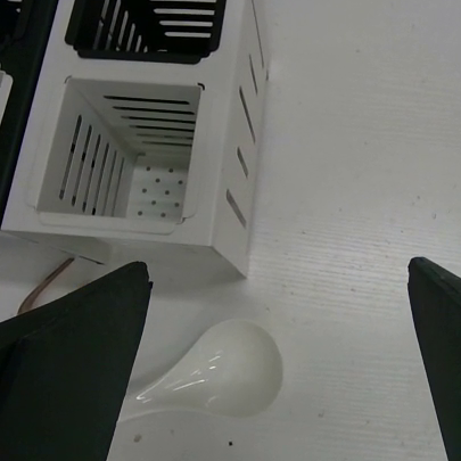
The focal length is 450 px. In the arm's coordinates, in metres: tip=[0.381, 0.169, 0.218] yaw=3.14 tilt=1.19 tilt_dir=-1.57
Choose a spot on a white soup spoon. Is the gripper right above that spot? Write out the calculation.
White soup spoon: pixel (217, 373)
Going straight down, the gripper lands at: (292, 319)
Error right in the picture ≈ -0.052 m
Error up in the picture ≈ -0.037 m
Picture right, in the arm's axes = (cos(yaw), sin(yaw)) = (cos(3.14), sin(3.14)) = (-1.000, 0.002)
Picture up, in the arm's axes = (-sin(yaw), cos(yaw)) = (-0.002, -1.000)
Move = error right × picture right + error up × picture up = -0.052 × (-1.000, 0.002) + (-0.037) × (-0.002, -1.000) = (0.052, 0.037) m
Goal = tip + move = (0.381, 0.169) + (0.052, 0.037) = (0.433, 0.206) m
Distance to move = √(0.052² + 0.037²) = 0.064 m
Lined up (within 0.02 m)? 0.064 ≥ 0.02, so no
